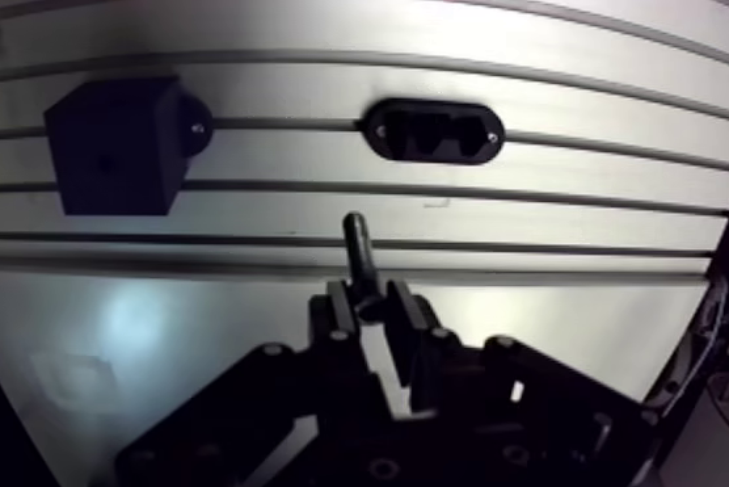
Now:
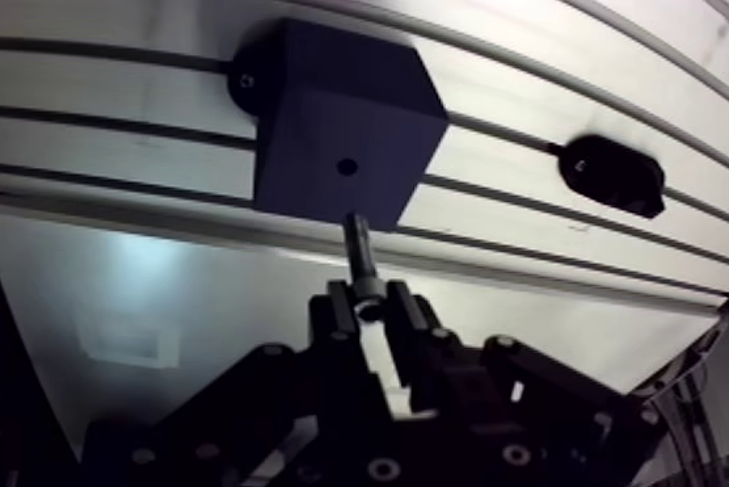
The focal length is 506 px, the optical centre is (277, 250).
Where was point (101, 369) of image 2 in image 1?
[73, 421]
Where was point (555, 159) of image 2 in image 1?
[361, 135]
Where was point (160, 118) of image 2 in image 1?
[39, 177]
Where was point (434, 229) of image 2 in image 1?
[279, 234]
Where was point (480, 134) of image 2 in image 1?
[275, 131]
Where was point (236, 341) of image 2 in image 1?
[164, 378]
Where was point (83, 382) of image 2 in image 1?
[65, 438]
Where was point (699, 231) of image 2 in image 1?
[608, 177]
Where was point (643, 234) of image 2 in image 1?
[530, 196]
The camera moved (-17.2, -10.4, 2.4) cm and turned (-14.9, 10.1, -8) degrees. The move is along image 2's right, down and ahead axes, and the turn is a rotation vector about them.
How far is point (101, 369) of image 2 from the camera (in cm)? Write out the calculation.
Match in image 1: (73, 421)
Lens distortion: too large to triangulate
Depth by eye ≈ 50.6 cm
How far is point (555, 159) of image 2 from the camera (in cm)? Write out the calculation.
Match in image 1: (361, 135)
Lens distortion: too large to triangulate
Depth by eye ≈ 30.2 cm
